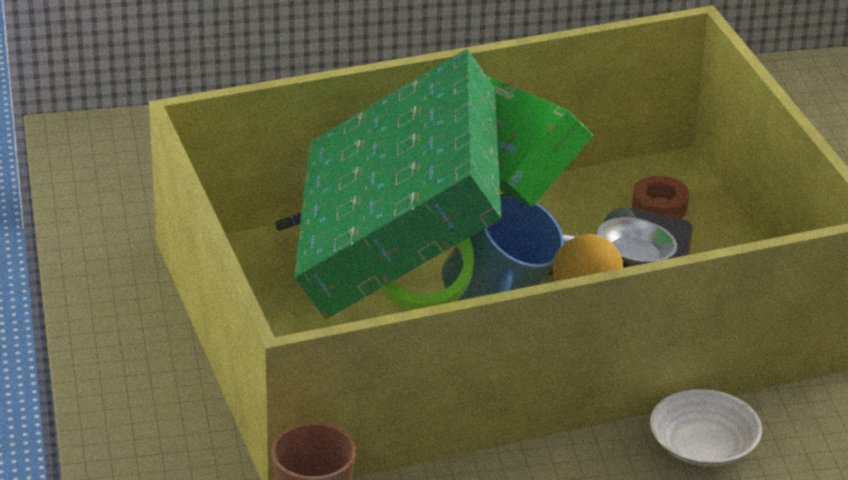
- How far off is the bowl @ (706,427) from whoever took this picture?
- 2.38m
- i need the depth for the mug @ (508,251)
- 2.49m
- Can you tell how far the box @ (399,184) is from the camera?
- 2.31m
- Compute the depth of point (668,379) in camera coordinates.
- 2.38m
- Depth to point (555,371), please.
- 2.32m
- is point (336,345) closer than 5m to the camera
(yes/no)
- Yes
